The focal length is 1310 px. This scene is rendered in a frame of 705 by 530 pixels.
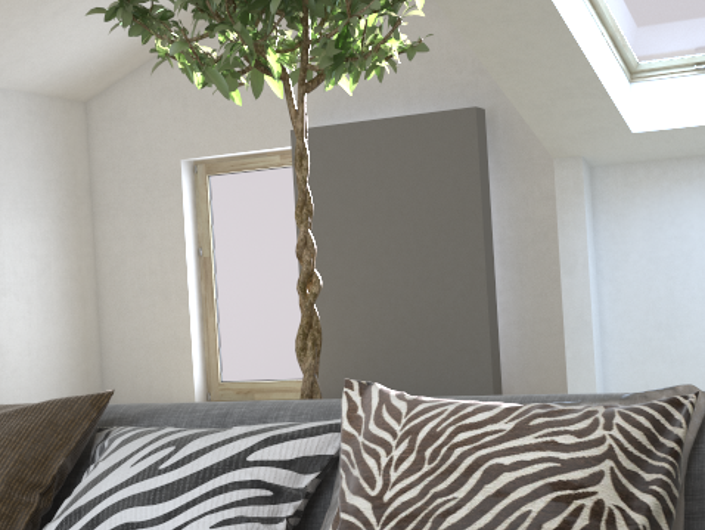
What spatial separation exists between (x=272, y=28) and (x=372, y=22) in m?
0.33

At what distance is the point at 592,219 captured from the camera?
8.84 m

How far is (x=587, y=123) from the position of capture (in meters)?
8.28

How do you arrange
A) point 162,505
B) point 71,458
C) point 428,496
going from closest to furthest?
1. point 428,496
2. point 162,505
3. point 71,458

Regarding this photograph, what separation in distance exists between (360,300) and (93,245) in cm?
289

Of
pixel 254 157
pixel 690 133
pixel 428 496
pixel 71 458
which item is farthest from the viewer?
pixel 254 157

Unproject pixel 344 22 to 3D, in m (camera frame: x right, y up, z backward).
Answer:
(-0.02, 0.49, -2.67)

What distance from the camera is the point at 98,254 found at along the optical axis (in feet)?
38.8

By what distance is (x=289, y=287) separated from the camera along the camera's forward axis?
36.6ft

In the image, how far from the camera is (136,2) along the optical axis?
281 centimetres

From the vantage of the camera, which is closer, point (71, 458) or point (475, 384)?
point (71, 458)

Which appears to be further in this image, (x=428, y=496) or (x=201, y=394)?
(x=201, y=394)

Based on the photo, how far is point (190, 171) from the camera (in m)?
11.5

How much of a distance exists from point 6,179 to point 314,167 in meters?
2.59

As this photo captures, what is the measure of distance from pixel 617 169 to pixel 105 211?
500cm

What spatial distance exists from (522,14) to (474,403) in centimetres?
557

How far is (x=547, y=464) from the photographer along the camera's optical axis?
1.75 m

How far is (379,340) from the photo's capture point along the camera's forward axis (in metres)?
10.2

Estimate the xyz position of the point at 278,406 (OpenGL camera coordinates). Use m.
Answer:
(-0.14, -0.26, -2.41)

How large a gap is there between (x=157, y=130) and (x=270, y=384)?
2438 millimetres

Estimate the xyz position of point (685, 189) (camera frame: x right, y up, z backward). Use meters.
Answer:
(2.19, 0.49, -8.58)

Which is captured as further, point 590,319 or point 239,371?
point 239,371

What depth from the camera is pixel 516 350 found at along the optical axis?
394 inches
